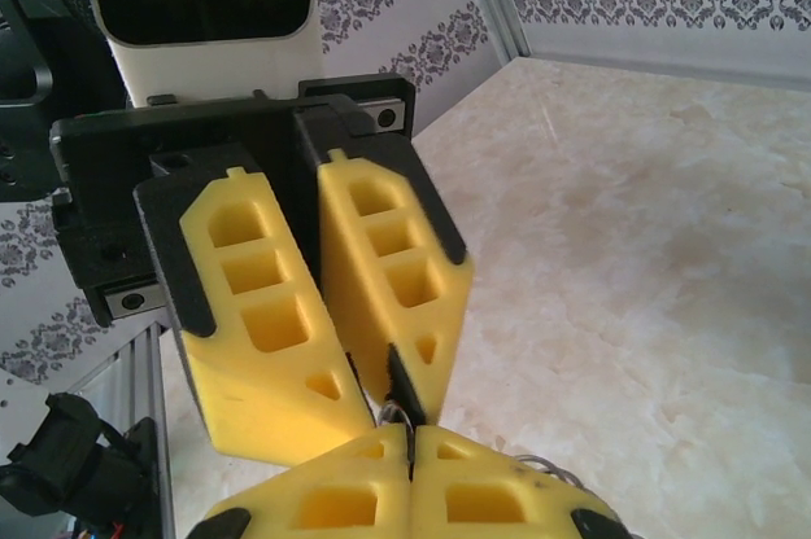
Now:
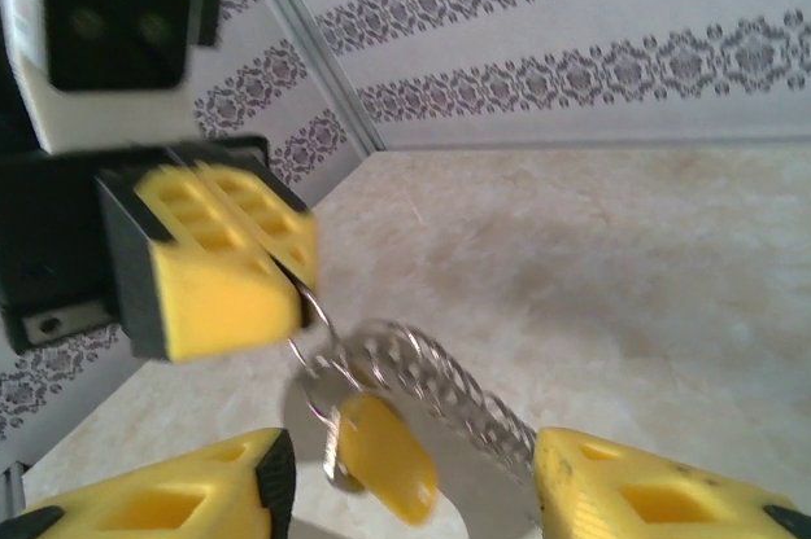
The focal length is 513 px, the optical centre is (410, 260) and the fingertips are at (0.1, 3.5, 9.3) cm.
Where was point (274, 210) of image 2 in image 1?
[417, 248]
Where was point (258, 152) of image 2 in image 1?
[400, 106]
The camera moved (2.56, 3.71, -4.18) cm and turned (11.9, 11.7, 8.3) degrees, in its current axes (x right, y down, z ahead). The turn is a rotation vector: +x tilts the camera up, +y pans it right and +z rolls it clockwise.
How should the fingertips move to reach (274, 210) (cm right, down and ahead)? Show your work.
In image 1: (417, 248)
Lens distortion: small
Corrected for the turn = (417, 248) rotated by (-11.9, -11.7, -8.3) degrees = (316, 363)
Shift in y = 363 - 210 = 153 px
Pixels from centre = 363 - 260 = 103 px
Depth = (focal length · move down - pixels from centre · move ahead) / shift = (513 · 3.71 - 103 · (-4.18)) / 153 = (1903.23 - (-430.54)) / 153 = 2333.77 / 153 = 15.3 cm
Right of the camera = (x - centre x) · depth / focal length = (274 - 410) · 15.3 / 513 = -4.1 cm
Down from the camera = (y - centre y) · depth / focal length = (210 - 260) · 15.3 / 513 = -1.5 cm
From the fingertips = (right, down, depth) - fingertips = (-4.1, -1.5, 15.3) - (0.1, 3.5, 9.3) = (-4.2, -5.0, 6.0) cm
Between the fingers? no
